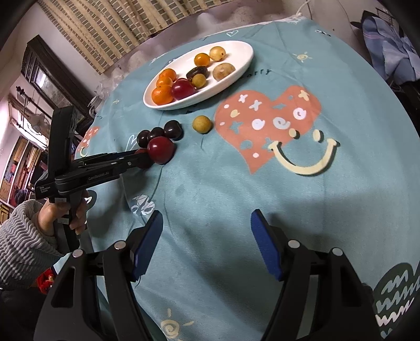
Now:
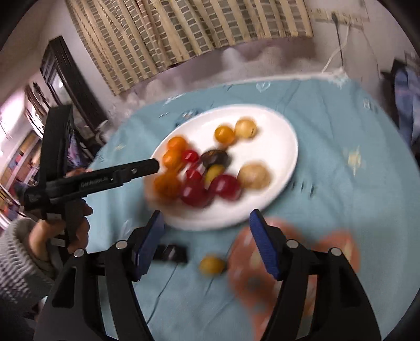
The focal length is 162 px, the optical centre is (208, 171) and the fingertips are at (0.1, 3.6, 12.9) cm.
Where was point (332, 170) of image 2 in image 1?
[283, 62]
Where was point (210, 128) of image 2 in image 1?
[192, 59]
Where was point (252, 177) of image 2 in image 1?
[222, 69]
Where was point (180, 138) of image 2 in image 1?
[169, 70]
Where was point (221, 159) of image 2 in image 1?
[201, 71]
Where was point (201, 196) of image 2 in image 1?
[189, 88]
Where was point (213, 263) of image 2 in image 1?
[202, 117]
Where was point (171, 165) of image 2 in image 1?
[164, 83]
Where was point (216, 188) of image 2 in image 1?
[199, 85]
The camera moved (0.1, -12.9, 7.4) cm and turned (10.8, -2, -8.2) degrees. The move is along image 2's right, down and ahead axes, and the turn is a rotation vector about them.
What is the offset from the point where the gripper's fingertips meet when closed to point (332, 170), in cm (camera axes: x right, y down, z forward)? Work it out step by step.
Match in image 1: (283, 62)
Lens distortion: too large to triangulate
Depth by eye ≈ 16.6 cm
Right of the camera ≈ 16.4 cm
Down from the camera ≈ -0.1 cm
From the fingertips = (right, down, depth) - fingertips = (16.4, -0.1, 16.6) - (0.1, 3.6, 12.9) = (16.3, -3.7, 3.7) cm
If I closed now, would that point be between the fingertips? no
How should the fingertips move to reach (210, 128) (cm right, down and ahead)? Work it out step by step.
Match in image 1: (192, 59)
Lens distortion: too large to triangulate
Depth by eye ≈ 32.6 cm
Right of the camera ≈ 0.6 cm
Down from the camera ≈ -8.9 cm
From the fingertips = (right, down, depth) - fingertips = (0.6, -8.9, 32.6) - (0.1, 3.6, 12.9) = (0.5, -12.5, 19.7) cm
If I closed now, would that point be between the fingertips? no
